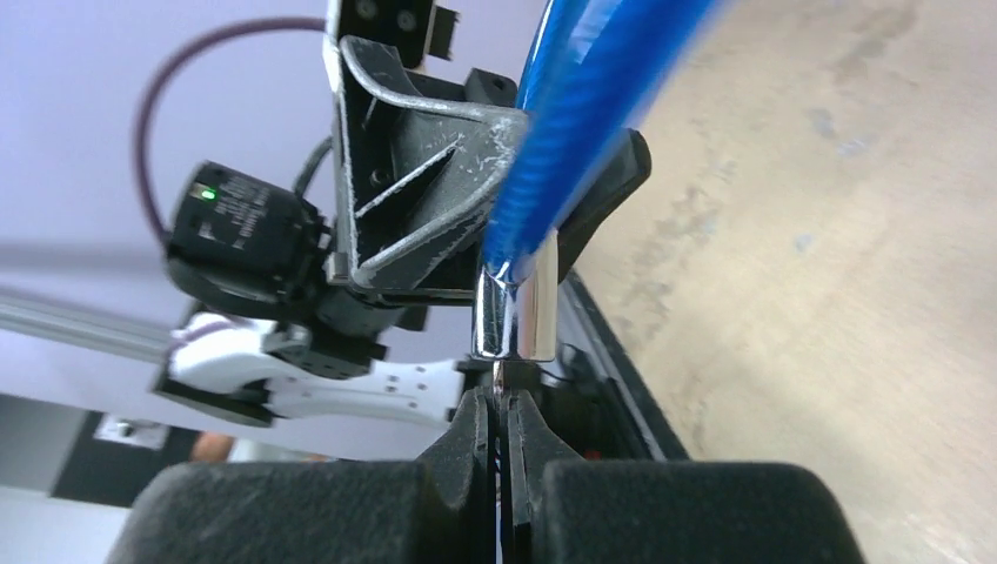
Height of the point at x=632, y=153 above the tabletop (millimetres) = 230
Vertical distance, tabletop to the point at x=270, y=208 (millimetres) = 327
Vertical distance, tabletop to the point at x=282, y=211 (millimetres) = 322
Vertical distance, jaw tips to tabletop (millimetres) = 237
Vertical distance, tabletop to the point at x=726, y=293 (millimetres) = 0
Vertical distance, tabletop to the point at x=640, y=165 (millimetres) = 227
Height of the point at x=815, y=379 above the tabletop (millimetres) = 0
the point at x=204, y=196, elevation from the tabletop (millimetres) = 353
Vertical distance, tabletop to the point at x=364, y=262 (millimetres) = 283
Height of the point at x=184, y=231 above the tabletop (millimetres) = 356
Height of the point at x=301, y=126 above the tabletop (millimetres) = 384
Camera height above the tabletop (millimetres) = 289
